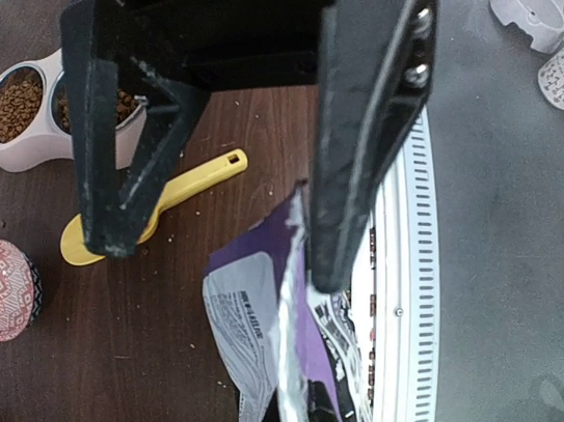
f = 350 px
[request] my fingertips and the yellow scoop, less than 24 in apart? (yes/no)
[reply] Yes
